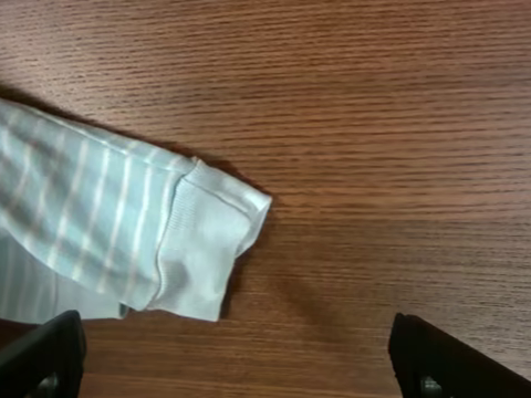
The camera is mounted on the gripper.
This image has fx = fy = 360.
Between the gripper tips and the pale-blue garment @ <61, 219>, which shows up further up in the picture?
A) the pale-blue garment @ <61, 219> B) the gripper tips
A

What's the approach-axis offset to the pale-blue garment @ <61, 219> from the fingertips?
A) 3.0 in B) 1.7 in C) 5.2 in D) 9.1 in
A

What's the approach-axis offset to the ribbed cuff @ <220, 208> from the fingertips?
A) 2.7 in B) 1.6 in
A

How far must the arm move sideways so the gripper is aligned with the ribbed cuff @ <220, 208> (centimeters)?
1.1 cm left

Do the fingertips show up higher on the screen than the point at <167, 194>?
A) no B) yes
A

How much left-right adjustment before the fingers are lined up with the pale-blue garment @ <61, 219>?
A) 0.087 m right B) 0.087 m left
B

